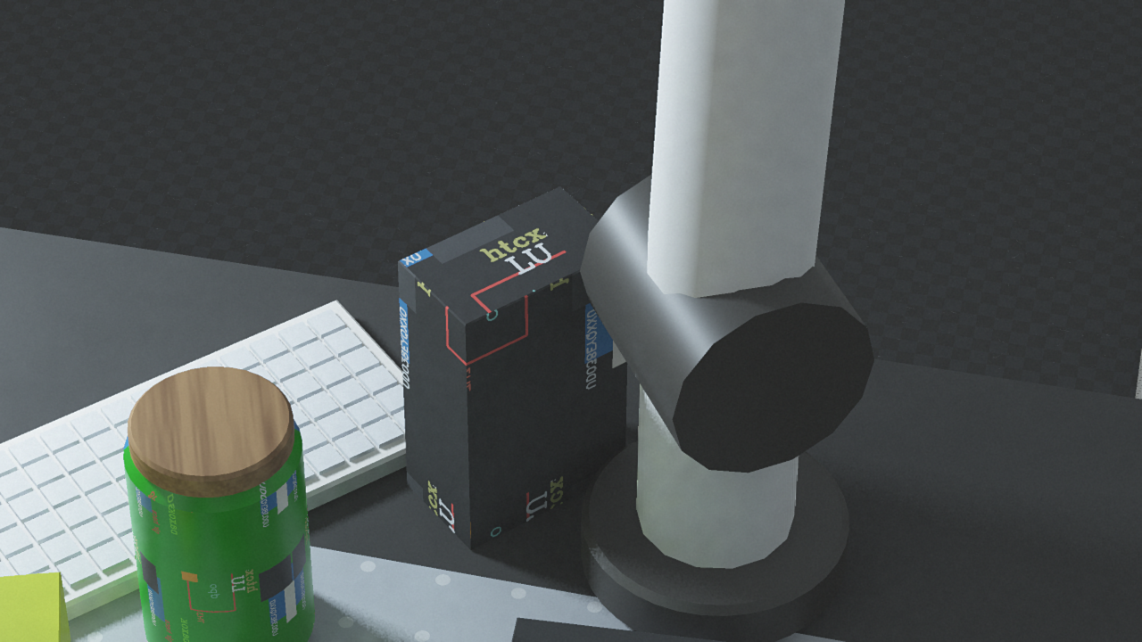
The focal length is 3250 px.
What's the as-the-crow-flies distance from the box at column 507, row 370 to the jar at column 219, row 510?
0.18 m
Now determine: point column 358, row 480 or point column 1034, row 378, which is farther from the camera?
point column 1034, row 378
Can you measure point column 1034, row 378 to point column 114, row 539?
1.61 m
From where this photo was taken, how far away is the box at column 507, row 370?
1.68 m
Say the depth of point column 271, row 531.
1.61 m
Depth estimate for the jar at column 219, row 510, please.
1.59 m
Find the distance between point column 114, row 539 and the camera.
1.73 m
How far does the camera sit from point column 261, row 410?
1.61 m
